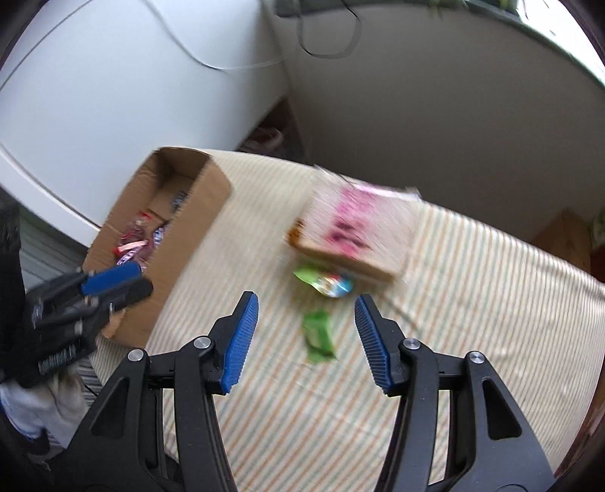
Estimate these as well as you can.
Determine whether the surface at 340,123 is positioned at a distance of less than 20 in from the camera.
Nope.
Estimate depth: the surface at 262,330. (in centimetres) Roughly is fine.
23 cm.
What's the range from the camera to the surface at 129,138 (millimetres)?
305 mm.
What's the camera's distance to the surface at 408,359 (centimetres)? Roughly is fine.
7 cm.
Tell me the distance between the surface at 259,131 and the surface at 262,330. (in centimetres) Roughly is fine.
69 cm.
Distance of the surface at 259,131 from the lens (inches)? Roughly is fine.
29 in.
